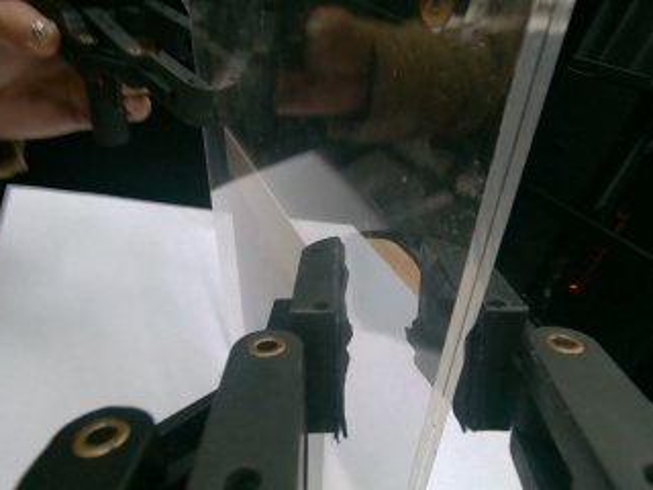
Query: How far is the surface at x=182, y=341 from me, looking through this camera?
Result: approximately 41.1 centimeters
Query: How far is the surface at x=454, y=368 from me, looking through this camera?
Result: approximately 7.6 centimeters
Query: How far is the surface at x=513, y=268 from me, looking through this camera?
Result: approximately 180.3 centimeters
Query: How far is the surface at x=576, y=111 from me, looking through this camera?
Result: approximately 147.1 centimeters
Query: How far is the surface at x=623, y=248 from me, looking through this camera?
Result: approximately 104.0 centimeters
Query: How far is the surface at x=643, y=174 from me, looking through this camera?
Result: approximately 171.6 centimeters
